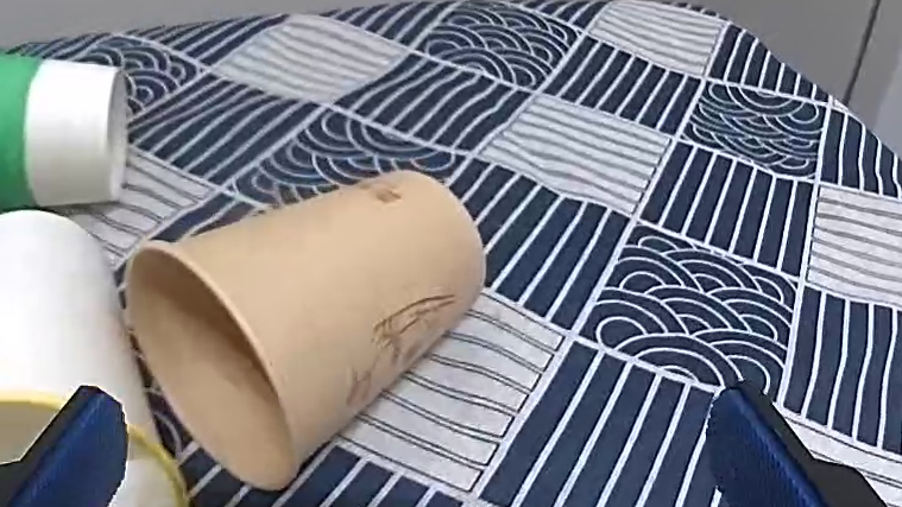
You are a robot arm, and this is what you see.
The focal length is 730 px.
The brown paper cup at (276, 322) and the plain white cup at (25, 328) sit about 5.8 centimetres from each other.
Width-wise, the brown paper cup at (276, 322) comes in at 5.7 centimetres.
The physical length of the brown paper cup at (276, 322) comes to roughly 9.6 centimetres.
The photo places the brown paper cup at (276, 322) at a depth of 15.7 centimetres.
